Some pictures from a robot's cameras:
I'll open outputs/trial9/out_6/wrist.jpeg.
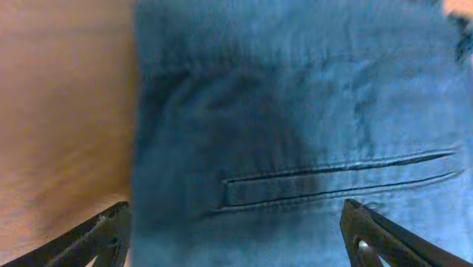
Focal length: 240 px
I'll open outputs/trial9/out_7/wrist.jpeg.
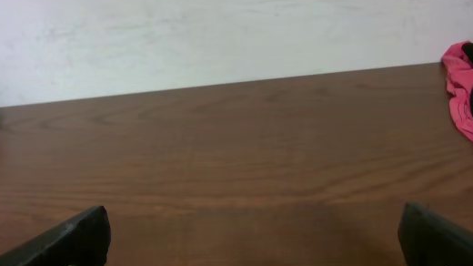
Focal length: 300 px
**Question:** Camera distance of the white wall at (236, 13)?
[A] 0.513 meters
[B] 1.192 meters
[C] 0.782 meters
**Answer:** [A]

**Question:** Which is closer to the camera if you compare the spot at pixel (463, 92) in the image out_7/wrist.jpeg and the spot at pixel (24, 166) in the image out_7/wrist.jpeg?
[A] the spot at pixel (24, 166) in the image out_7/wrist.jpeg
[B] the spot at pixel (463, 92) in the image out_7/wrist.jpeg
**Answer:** [B]

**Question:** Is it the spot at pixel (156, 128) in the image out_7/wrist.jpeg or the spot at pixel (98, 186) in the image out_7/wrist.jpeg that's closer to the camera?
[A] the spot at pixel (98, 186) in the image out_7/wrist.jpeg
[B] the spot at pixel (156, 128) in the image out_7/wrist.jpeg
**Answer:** [A]

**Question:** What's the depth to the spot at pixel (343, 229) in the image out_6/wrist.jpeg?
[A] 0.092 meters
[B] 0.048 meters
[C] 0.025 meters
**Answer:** [A]

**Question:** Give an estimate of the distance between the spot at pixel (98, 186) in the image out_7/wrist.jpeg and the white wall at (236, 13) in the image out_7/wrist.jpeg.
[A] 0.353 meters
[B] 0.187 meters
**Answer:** [A]

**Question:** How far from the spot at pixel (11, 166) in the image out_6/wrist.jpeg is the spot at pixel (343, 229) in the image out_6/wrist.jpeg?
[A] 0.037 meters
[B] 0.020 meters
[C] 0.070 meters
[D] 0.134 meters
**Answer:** [D]

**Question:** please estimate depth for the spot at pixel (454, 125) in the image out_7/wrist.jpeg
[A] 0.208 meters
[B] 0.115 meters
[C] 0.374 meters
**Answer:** [C]

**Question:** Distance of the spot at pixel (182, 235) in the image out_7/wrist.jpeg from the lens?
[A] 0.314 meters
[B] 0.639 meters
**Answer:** [A]

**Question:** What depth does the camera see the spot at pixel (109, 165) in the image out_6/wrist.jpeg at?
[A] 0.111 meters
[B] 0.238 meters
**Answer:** [A]

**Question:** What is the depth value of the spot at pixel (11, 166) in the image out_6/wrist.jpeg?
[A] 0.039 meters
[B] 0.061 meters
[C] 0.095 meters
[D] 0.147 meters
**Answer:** [C]

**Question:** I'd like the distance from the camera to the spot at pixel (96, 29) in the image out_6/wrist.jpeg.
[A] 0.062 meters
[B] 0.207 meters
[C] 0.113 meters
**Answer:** [C]

